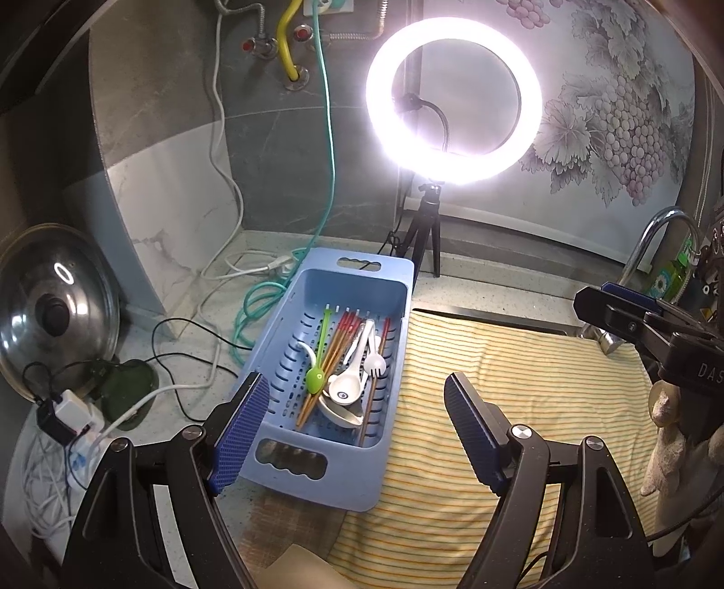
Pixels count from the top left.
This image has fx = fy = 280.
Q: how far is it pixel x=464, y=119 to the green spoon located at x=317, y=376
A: 0.505 m
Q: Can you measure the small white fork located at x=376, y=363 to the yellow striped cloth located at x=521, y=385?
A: 0.218 m
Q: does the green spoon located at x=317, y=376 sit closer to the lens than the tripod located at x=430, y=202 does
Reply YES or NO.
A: YES
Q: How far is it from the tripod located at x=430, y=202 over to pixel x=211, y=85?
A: 0.467 m
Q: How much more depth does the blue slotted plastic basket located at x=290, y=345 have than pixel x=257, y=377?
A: 0.305 m
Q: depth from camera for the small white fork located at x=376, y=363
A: 0.391 m
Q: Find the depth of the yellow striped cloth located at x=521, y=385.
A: 0.339 m
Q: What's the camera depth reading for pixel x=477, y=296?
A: 0.532 m
